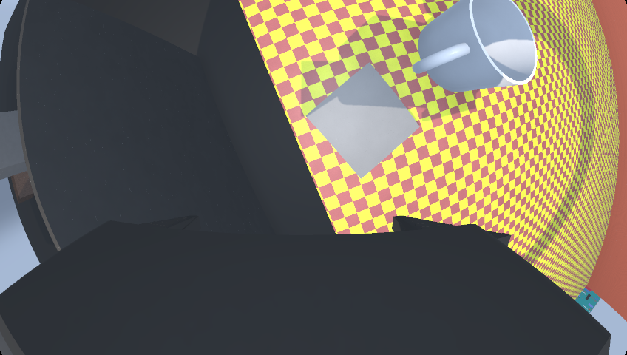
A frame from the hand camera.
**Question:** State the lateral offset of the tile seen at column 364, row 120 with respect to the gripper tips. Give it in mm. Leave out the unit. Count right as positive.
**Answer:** 61

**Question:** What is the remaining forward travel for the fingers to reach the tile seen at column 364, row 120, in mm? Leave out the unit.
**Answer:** 106

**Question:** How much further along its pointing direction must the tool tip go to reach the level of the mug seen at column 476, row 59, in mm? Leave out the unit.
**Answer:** 29

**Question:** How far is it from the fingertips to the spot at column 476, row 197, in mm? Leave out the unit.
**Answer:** 248

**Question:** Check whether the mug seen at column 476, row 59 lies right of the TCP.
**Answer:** Yes.

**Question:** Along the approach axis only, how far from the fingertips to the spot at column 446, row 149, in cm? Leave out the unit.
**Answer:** 11.0

